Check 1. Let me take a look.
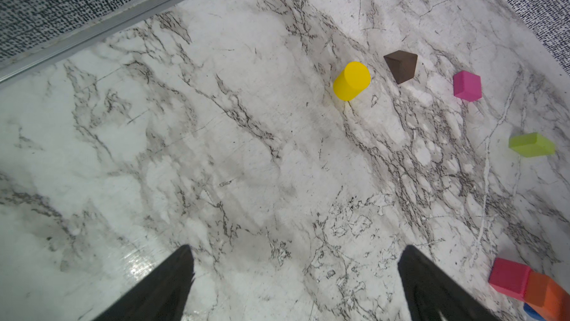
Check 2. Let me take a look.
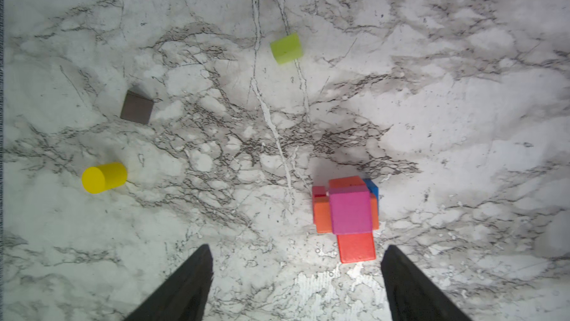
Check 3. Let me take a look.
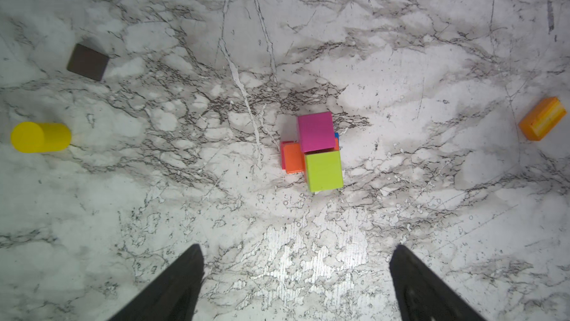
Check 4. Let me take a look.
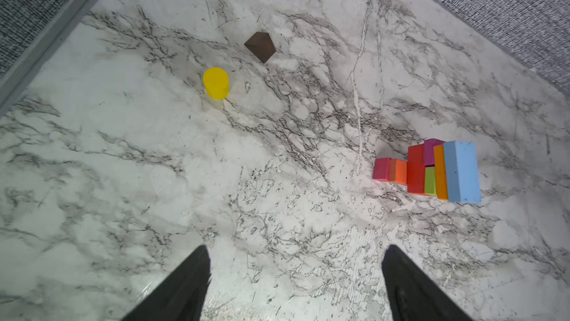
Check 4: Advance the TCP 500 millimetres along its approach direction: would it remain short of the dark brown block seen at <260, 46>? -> no
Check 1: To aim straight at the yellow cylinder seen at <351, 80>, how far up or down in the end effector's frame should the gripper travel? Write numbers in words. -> up by thirty-eight millimetres
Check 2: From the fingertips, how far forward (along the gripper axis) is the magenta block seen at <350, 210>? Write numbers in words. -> fifty-four millimetres
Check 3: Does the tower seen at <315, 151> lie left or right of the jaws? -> right
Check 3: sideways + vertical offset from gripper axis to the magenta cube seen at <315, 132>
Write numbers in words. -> right by eighteen millimetres / up by nine millimetres
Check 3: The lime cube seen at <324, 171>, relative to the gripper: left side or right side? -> right
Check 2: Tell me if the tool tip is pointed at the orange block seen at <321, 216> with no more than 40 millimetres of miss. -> no
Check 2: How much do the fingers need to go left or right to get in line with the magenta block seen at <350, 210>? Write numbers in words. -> right by forty-one millimetres
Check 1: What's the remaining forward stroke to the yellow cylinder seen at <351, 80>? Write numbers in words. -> one hundred fifty-five millimetres
